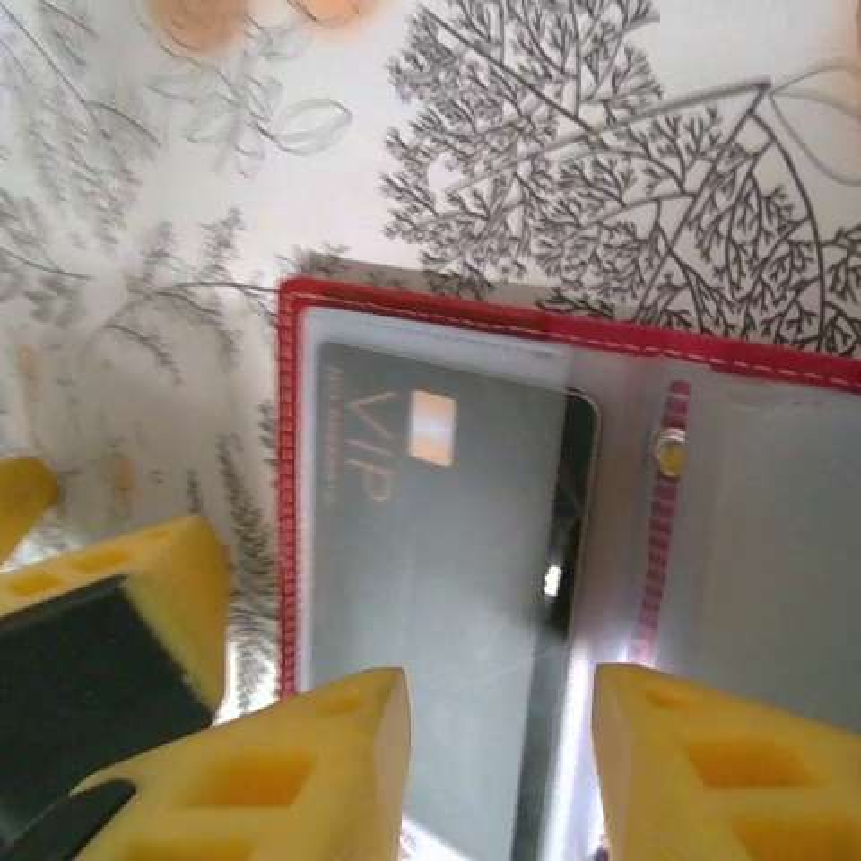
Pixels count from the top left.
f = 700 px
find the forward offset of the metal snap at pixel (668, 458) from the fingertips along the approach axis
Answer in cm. 1.8cm more.
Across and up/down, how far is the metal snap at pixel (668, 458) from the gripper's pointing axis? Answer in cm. It's 2.3cm right and 2.7cm up.
